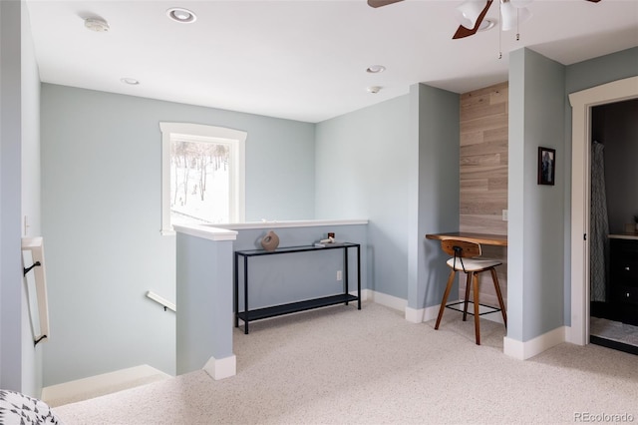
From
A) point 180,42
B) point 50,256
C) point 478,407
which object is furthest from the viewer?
point 50,256

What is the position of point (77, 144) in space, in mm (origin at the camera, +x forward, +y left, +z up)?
(3930, 2498, 706)

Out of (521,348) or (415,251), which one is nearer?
(521,348)

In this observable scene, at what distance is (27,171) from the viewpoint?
2.41 m

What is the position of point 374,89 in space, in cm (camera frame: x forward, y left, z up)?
(396, -58, 128)

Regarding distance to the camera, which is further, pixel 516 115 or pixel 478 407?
pixel 516 115

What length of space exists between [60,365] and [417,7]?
4.51 m

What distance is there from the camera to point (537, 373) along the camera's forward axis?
2662 millimetres

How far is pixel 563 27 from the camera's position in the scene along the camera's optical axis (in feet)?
8.38

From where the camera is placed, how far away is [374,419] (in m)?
2.11

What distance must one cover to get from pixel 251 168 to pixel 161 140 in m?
1.17

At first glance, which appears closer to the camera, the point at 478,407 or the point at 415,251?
the point at 478,407

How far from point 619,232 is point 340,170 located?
3.28 metres

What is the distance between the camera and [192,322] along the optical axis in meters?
3.09

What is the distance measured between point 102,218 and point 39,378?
158 centimetres

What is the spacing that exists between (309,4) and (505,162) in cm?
252

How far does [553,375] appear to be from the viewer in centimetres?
263

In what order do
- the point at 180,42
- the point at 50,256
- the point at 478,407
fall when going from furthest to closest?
the point at 50,256 > the point at 180,42 > the point at 478,407

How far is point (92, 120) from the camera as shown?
401 centimetres

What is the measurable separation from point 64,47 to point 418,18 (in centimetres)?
262

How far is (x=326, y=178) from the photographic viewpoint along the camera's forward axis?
5438 millimetres

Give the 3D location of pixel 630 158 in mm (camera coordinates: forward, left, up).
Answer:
(4160, -3408, 594)

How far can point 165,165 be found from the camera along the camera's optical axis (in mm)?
4438
